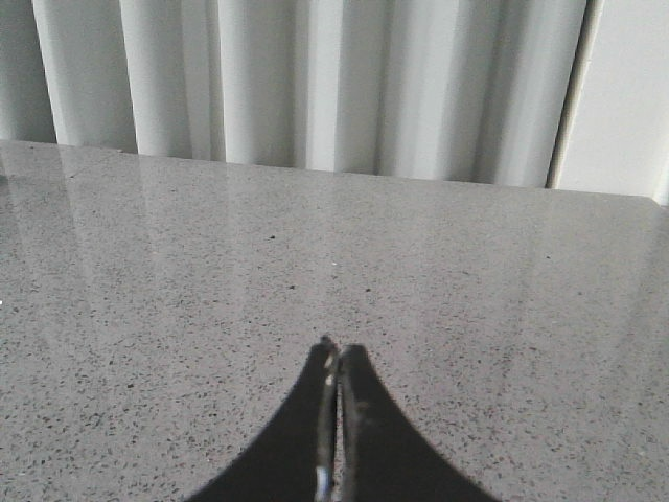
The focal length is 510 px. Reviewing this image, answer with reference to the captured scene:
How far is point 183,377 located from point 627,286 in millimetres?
361

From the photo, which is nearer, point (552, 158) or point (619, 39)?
point (619, 39)

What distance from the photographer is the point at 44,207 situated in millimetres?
526

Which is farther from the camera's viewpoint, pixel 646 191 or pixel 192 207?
pixel 646 191

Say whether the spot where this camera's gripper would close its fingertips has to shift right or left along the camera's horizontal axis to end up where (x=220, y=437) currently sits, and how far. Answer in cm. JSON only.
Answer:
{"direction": "left", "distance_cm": 6.2}

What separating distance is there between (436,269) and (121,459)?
0.283 metres

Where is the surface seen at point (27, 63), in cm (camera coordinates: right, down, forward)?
(-43.0, -24.4, 71.4)

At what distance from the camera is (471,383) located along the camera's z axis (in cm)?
31.4

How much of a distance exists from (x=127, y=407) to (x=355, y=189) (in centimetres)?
39.7

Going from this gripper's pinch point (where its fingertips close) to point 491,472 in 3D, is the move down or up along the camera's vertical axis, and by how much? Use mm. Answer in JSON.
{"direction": "down", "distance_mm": 83}

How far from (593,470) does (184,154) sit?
0.631 metres

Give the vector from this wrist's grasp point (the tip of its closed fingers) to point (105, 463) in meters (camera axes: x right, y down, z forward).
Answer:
(-0.114, 0.077, 0.134)

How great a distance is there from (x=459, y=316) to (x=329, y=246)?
14.6 cm

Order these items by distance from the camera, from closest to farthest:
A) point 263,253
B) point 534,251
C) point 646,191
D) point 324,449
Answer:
point 324,449
point 263,253
point 534,251
point 646,191

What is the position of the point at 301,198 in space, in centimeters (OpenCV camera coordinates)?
(-4.2, -4.8, 58.5)

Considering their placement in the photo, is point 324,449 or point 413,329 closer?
point 324,449

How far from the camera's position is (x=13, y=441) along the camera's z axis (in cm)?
26.0

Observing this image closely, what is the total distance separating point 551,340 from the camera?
1.176ft

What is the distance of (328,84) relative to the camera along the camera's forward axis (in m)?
0.645

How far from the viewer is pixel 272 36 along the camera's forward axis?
650 mm

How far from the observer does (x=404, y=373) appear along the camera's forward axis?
1.048ft

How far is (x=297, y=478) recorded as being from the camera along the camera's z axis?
0.220ft

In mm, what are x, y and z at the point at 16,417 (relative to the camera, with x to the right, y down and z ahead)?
(-171, 95, 274)

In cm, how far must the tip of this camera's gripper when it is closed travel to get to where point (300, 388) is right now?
2.6

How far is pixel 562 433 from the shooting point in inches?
11.07

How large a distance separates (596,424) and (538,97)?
0.432 m

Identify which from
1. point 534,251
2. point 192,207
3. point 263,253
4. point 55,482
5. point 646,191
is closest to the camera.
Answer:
point 55,482
